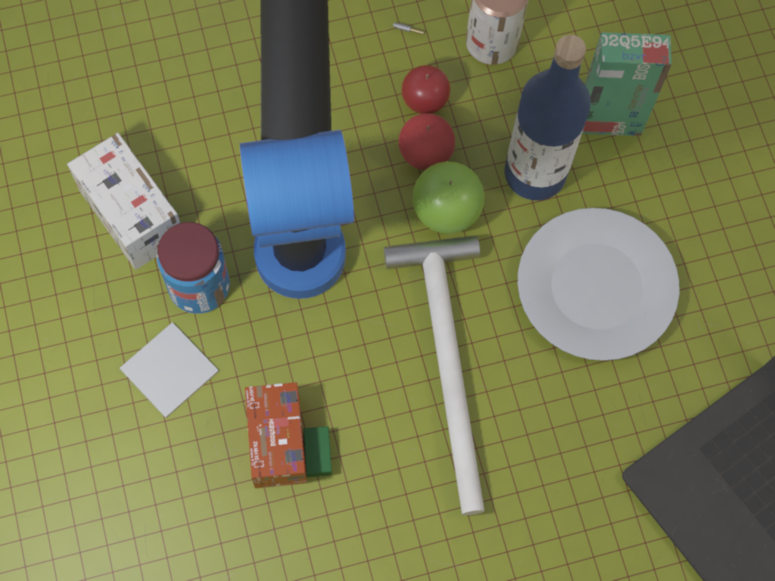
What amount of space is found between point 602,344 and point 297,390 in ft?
1.172

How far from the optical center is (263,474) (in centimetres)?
151.4

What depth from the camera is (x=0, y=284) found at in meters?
1.640

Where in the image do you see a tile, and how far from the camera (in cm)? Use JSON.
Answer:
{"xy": [169, 370], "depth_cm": 160.4}

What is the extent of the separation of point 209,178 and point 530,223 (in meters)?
0.390

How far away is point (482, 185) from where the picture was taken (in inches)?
66.72

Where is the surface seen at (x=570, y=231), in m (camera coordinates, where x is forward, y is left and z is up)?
(1.665, -0.217, 0.070)

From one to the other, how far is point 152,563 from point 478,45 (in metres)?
0.724

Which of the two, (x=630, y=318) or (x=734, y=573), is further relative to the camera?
(x=630, y=318)

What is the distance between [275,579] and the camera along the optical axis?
1532mm

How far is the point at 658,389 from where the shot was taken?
5.292 feet

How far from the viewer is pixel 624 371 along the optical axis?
161.9 centimetres

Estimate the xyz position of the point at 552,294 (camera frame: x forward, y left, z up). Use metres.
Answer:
(1.645, -0.193, -0.005)

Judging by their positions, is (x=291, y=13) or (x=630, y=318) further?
(x=630, y=318)

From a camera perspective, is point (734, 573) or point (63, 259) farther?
point (63, 259)

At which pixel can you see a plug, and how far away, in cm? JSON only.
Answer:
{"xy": [407, 28], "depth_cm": 175.8}

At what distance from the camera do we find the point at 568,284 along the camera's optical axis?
5.413ft

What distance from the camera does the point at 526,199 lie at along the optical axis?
1.690 meters

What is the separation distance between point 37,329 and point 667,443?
0.732m
